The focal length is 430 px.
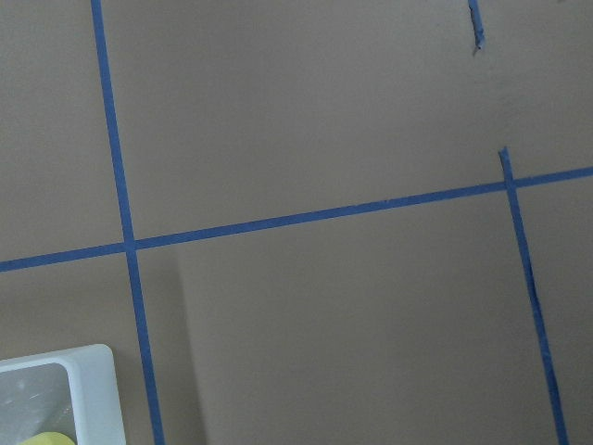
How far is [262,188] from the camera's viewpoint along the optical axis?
17.40 inches

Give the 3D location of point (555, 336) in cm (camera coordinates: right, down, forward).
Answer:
(26.7, 11.6, 44.4)

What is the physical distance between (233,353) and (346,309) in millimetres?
121

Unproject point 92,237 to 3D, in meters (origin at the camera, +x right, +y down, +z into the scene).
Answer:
(-0.204, 0.013, 0.430)

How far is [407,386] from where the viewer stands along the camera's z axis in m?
0.434

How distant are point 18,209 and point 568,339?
0.574m

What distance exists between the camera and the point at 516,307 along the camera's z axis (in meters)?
0.444

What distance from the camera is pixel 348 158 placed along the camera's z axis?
44.8 cm

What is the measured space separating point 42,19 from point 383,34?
0.357 metres

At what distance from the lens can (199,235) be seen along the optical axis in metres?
0.436

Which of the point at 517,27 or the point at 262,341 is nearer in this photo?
the point at 262,341

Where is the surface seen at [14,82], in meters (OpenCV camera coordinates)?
(-0.289, -0.146, 0.438)

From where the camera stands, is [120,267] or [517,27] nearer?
[120,267]

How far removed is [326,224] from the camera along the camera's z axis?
0.442 m

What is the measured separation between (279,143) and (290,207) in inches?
2.66

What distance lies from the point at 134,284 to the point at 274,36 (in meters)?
0.293

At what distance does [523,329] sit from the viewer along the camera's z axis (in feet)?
1.453

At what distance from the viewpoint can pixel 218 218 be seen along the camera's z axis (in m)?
0.438

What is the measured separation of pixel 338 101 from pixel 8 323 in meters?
0.398

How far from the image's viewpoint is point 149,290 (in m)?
0.429
